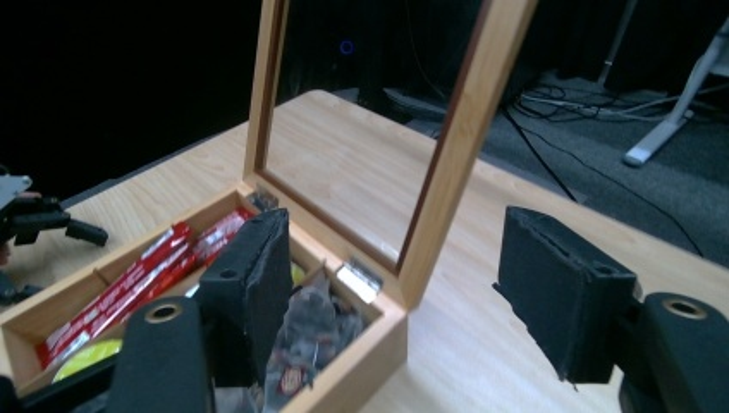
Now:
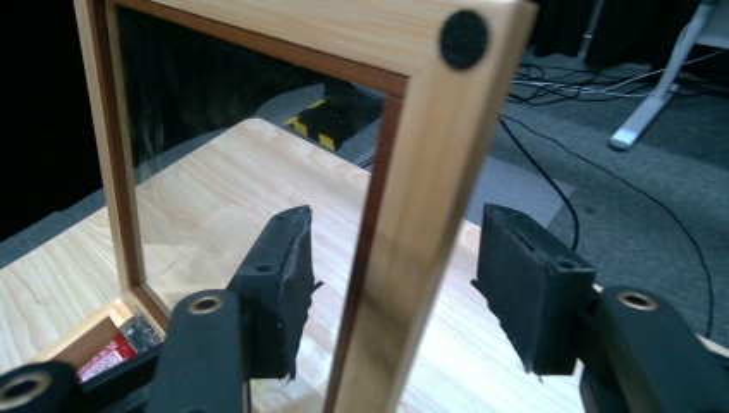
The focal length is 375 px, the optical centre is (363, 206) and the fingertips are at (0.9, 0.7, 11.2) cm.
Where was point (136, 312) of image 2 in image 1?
[256, 188]
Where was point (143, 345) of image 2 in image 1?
[264, 208]
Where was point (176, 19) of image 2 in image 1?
out of view
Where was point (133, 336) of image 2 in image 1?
[255, 203]
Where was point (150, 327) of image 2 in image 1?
[268, 197]
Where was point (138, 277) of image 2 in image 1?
[261, 163]
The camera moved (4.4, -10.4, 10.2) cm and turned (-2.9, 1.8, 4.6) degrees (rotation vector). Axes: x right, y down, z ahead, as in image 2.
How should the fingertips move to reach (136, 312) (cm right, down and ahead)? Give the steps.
Match in image 1: (256, 188)
Lens distortion: small
Corrected for the turn = (256, 188) rotated by (2.9, -1.8, -4.6) degrees = (241, 178)
Parallax in y = 178 - 312 = -134 px
Pixels from centre = 178 - 206 = -28 px
Depth = (focal length · move down - pixels from centre · move ahead) / parallax = (375 · (-10.4) - (-28) · 10.2) / (-134) = (-3900 - (-285.6)) / (-134) = -3614.4 / (-134) = 27.0 cm
Right of the camera ≈ -16.6 cm
Down from the camera ≈ 7.7 cm
Offset = (right, down, depth) - fingertips = (-16.6, 7.7, 27.0) - (0.9, 0.7, 11.2) = (-17.5, 7.0, 15.8) cm
Would the fingertips close on that exact spot? no
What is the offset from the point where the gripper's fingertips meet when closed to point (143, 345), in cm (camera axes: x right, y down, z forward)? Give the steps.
Match in image 1: (264, 208)
Lens distortion: small
Corrected for the turn = (264, 208) rotated by (2.9, -1.8, -4.6) degrees = (251, 197)
Parallax in y = 197 - 345 = -148 px
Pixels from centre = 197 - 206 = -9 px
Depth = (focal length · move down - pixels from centre · move ahead) / parallax = (375 · (-10.4) - (-9) · 10.2) / (-148) = (-3900 - (-91.8)) / (-148) = -3808.2 / (-148) = 25.7 cm
Right of the camera ≈ -15.3 cm
Down from the camera ≈ 9.6 cm
Offset = (right, down, depth) - fingertips = (-15.3, 9.6, 25.7) - (0.9, 0.7, 11.2) = (-16.2, 8.9, 14.5) cm
Would the fingertips close on that exact spot? no
